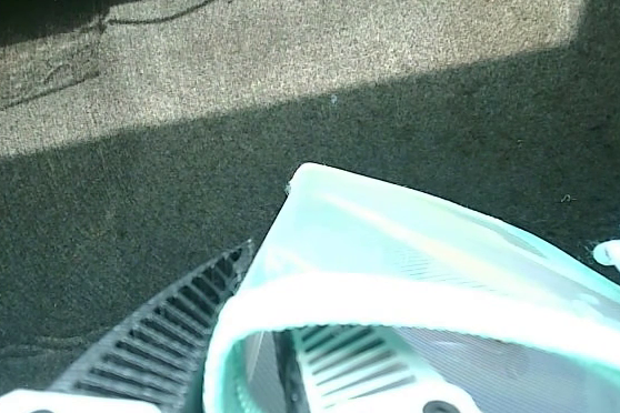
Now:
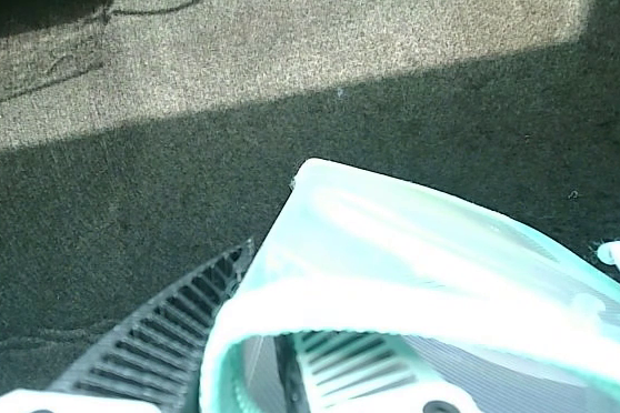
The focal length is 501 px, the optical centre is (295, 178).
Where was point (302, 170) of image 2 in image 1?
[298, 174]
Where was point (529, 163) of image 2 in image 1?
[522, 168]
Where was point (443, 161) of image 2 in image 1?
[437, 166]
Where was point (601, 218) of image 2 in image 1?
[594, 221]
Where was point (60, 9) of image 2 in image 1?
[56, 19]
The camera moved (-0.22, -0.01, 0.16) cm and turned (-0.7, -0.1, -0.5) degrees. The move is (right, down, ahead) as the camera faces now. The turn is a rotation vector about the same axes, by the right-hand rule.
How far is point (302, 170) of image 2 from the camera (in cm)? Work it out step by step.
Match in image 1: (298, 174)
Lens distortion: small
With the camera's turn undone = (298, 174) rotated by (0.7, 0.1, 0.5) degrees = (299, 168)
Shift in x = 299 − 302 = -3 px, too small to triangulate
Depth by eye ≈ 25.1 cm
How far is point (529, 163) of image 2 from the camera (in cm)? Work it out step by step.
Match in image 1: (522, 168)
Lens distortion: small
With the camera's turn undone = (522, 168) rotated by (0.7, 0.1, 0.5) degrees = (523, 164)
Shift in x = 523 − 529 = -6 px, too small to triangulate
Depth by eye ≈ 23.9 cm
